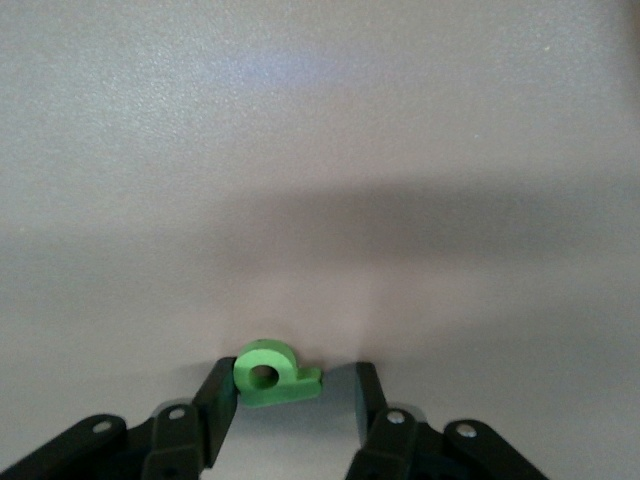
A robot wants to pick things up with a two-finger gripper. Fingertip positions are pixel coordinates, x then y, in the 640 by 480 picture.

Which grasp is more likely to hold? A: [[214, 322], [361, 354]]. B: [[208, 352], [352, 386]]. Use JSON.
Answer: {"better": "B", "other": "slips"}

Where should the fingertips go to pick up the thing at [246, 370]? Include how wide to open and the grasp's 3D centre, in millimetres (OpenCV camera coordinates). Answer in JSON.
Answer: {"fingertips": [[216, 343], [341, 397]], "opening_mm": 54, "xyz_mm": [-17, 51, 152]}

